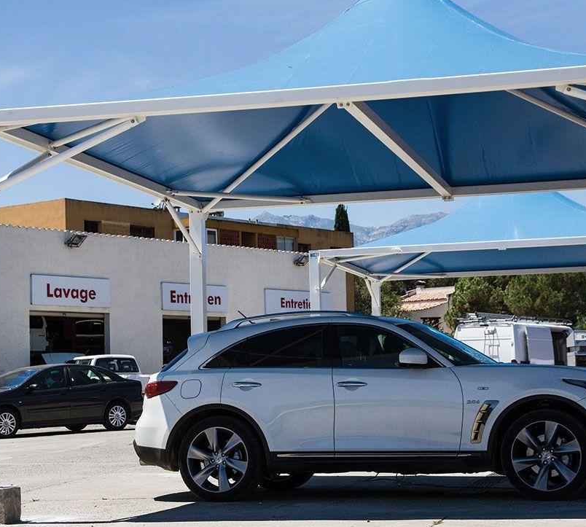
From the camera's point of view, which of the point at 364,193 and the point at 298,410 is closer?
the point at 298,410

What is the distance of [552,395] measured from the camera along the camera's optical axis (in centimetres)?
999

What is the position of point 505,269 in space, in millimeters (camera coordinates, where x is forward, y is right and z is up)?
(30458, 5717, -156)

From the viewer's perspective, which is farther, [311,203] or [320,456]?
[311,203]

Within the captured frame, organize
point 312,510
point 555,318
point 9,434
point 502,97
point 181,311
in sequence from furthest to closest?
point 555,318, point 181,311, point 9,434, point 502,97, point 312,510

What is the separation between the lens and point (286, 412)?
33.9ft

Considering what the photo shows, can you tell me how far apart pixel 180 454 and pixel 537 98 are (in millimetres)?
5544

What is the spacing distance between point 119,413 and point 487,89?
17.3m

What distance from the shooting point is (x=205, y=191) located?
55.0 feet

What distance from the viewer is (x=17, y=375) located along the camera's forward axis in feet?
81.3

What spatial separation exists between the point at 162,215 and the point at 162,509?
44482 mm

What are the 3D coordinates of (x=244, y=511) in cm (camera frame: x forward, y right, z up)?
(985, -42, -216)

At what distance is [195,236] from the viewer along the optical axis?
55.5 feet

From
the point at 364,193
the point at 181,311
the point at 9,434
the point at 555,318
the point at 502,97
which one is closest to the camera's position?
the point at 502,97

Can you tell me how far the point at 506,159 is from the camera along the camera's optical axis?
1577 centimetres

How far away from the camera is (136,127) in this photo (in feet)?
41.2

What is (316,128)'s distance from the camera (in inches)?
567

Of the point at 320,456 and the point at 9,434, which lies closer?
the point at 320,456

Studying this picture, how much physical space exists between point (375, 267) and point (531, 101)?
1728 cm

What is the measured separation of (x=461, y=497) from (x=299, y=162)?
655 cm

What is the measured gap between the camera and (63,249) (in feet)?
118

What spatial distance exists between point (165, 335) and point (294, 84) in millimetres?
33828

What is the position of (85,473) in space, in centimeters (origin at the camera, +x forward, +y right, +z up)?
(1461, -269, -273)
